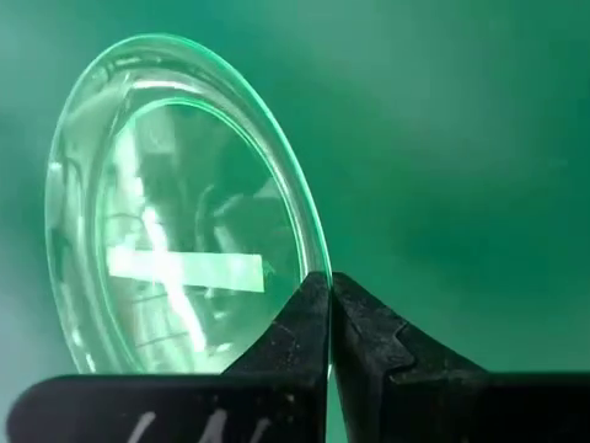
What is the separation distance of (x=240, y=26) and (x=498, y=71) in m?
0.092

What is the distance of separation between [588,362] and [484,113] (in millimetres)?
73

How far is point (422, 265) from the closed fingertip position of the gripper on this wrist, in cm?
3.4

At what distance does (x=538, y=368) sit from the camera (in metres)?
0.111

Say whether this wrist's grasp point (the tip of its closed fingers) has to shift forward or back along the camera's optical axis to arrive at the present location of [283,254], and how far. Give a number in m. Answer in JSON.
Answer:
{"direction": "forward", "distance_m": 0.037}

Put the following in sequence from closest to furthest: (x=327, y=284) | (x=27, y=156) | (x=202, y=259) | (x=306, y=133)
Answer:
(x=327, y=284)
(x=306, y=133)
(x=202, y=259)
(x=27, y=156)

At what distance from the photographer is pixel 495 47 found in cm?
10.7

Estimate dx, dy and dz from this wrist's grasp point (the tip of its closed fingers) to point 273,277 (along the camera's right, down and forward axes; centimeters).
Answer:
(-1.8, 0.1, 4.0)

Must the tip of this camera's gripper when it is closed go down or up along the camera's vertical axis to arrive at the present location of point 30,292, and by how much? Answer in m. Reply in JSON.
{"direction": "down", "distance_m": 0.030}

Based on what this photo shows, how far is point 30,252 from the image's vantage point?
270mm

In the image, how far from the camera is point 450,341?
124 mm

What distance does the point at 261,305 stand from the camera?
0.153 m

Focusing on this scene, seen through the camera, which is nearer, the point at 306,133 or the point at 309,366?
the point at 309,366

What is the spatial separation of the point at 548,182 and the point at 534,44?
36mm

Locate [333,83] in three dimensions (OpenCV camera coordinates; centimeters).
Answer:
(1.3, -4.6, 13.2)

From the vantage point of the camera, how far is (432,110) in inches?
4.61

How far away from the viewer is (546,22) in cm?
10.0

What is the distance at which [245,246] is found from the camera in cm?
15.4

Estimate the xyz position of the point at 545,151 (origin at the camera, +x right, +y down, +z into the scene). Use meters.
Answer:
(0.066, -0.018, 0.104)

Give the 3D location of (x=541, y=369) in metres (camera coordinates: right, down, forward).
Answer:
(0.070, 0.042, 0.111)

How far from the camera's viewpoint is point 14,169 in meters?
0.263

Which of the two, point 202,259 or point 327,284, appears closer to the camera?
point 327,284

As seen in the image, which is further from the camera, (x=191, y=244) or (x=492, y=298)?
(x=191, y=244)

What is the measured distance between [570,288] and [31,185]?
0.287 m

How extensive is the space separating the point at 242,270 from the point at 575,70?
121 mm

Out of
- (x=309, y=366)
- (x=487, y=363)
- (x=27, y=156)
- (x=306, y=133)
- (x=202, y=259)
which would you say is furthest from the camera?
(x=27, y=156)

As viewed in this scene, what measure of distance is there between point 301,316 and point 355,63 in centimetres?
8.7
